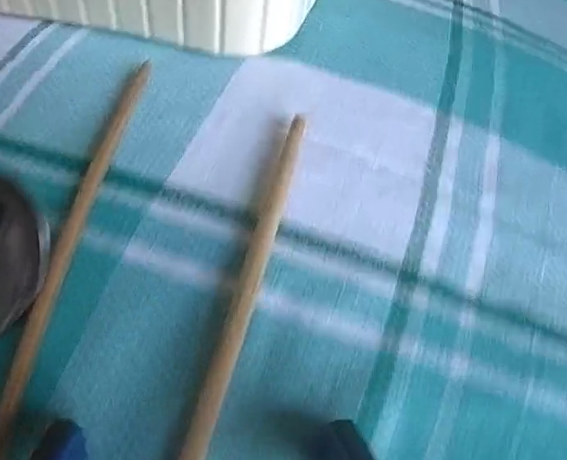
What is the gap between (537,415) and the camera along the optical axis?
5.15 inches

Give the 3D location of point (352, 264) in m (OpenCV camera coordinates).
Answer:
(0.020, 0.010, 0.148)

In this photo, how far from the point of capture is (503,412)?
130mm

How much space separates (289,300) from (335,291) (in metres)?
0.01

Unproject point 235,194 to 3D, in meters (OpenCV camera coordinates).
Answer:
(-0.015, -0.011, 0.155)

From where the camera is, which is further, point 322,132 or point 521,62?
point 521,62

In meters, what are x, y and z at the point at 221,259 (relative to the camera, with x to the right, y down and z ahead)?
(-0.018, 0.008, 0.143)

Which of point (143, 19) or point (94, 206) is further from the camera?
point (143, 19)

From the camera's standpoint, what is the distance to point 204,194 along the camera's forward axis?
154 millimetres

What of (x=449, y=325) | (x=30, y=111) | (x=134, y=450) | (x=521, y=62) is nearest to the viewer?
(x=134, y=450)

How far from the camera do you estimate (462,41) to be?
0.22 meters

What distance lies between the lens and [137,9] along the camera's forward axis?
0.18 m

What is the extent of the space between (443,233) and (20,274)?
12.9 centimetres

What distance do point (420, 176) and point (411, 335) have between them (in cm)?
5.9

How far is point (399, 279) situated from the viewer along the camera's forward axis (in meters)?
0.15

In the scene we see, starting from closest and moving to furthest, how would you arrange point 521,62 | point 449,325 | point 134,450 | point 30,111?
point 134,450
point 449,325
point 30,111
point 521,62

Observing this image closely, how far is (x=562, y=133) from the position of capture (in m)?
0.20

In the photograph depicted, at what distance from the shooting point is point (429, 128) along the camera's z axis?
183 mm

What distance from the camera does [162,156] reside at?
6.29 inches

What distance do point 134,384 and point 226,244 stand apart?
1.90 inches

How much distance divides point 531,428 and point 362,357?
0.06 metres

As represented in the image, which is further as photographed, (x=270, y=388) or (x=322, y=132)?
(x=322, y=132)

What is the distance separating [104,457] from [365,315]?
81 millimetres
